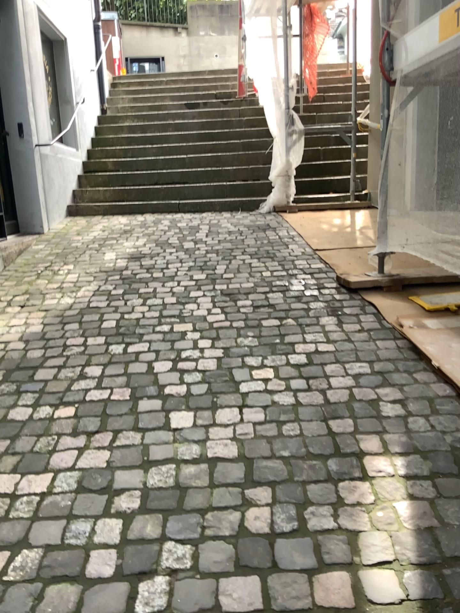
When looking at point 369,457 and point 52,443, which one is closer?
point 369,457

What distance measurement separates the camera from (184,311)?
281 centimetres

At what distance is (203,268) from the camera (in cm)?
354

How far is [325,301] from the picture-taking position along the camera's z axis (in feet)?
9.35

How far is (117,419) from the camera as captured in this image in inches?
73.9

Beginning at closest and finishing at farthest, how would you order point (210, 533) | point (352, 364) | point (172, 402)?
point (210, 533)
point (172, 402)
point (352, 364)

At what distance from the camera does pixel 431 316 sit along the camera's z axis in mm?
2479

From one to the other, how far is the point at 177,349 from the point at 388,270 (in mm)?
1474

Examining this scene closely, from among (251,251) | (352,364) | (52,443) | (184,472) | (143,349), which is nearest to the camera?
(184,472)

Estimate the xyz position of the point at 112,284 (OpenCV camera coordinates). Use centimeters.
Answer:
(-75, -10, 328)

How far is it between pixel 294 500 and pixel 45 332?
1.68 metres

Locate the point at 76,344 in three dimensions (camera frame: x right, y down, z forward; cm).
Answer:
(-74, 22, 247)

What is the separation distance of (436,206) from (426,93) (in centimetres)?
53

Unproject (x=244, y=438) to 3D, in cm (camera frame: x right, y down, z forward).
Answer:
(5, 47, 173)

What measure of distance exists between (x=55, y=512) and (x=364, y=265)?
8.11ft

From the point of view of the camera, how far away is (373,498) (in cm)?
143

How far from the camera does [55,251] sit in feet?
13.4

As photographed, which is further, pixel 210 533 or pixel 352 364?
pixel 352 364

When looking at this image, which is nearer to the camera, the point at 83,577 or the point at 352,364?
the point at 83,577

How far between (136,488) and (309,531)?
52 centimetres

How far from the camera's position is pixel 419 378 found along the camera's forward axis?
2043 millimetres

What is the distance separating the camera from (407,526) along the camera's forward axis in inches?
52.6

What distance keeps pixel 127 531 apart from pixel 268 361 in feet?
3.41
